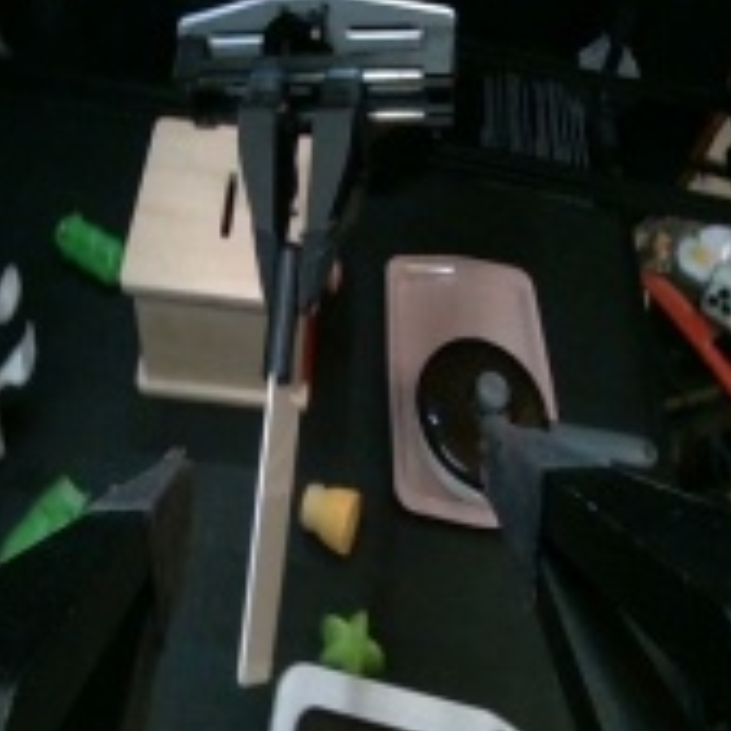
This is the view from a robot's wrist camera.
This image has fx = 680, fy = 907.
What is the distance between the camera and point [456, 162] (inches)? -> About 27.9 inches
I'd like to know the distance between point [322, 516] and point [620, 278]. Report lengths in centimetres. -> About 36.4 centimetres
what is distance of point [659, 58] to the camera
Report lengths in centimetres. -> About 79.9 centimetres
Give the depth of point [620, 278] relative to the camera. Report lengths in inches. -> About 26.5 inches
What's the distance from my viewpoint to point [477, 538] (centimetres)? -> About 52.9 centimetres
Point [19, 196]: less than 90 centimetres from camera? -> Yes
